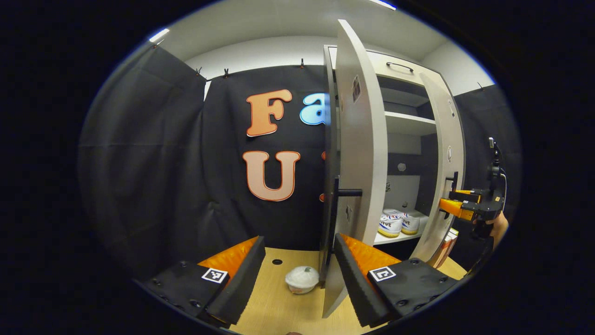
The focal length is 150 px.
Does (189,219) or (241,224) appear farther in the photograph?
(241,224)

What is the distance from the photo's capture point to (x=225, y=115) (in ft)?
2.500

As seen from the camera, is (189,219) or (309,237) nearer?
(189,219)

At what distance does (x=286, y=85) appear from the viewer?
741 millimetres

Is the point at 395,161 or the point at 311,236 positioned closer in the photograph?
the point at 395,161

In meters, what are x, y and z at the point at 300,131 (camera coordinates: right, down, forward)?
(0.022, -0.219, 0.740)

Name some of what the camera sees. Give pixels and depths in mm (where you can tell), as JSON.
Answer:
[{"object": "floor", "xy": [279, 306]}, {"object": "small white bowl", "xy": [302, 279], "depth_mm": 420}, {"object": "shoe cabinet", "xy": [409, 120], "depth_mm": 368}]

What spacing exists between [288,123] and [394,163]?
1.874ft

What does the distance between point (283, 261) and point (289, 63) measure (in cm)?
135.8

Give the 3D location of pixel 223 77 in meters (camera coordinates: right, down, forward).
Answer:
(-0.492, -0.703, 0.732)

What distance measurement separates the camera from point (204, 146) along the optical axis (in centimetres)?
71.7

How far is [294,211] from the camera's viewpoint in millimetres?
798

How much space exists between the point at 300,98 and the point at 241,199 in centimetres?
74.3

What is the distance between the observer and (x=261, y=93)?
0.752 m

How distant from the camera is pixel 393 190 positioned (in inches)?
22.92

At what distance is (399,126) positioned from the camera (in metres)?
0.450

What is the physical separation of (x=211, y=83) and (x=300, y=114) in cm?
67.8

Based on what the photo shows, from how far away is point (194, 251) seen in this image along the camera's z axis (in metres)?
0.556
